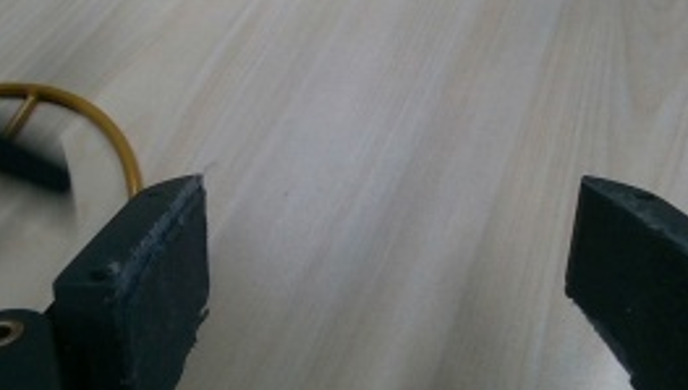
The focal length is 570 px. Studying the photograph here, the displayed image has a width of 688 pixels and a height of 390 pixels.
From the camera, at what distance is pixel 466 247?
0.571ft

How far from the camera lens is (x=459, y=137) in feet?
0.638

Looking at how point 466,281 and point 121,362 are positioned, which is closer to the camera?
point 121,362

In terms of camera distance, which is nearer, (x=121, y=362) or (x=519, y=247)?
(x=121, y=362)

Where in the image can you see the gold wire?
(105, 126)

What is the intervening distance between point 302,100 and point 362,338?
9.2cm

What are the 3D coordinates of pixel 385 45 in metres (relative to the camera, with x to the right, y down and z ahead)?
(0.016, -0.058, 0.220)

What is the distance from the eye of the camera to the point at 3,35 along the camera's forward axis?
253 mm

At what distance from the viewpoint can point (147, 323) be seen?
0.249 feet

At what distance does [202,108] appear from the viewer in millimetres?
215

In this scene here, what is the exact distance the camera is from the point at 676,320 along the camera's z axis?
0.077 meters

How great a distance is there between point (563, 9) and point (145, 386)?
0.207 metres

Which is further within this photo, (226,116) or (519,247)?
(226,116)

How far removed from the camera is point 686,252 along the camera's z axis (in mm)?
75

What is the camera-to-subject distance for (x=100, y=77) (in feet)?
0.758

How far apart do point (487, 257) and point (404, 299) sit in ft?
0.093

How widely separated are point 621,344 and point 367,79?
14.4 cm

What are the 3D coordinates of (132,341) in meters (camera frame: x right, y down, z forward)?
(-0.026, 0.018, 0.071)
